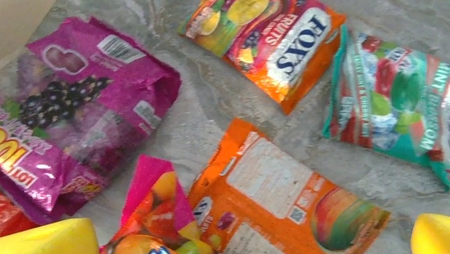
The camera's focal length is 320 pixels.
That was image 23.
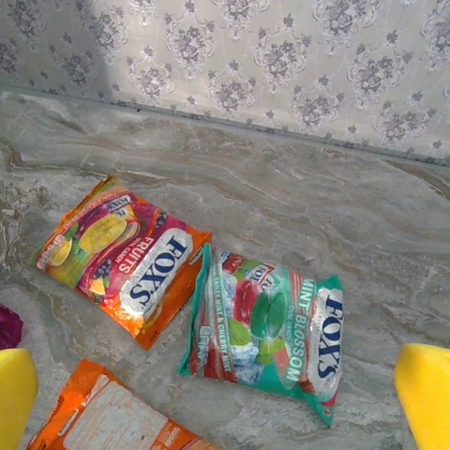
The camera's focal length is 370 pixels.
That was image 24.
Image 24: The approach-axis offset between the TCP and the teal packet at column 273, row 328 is 17.7 centimetres.
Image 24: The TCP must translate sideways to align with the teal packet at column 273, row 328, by 5.1 centimetres to the right.
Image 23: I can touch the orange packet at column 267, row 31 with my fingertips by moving 1.6 centimetres to the right, 0.3 centimetres up and 26.9 centimetres forward.
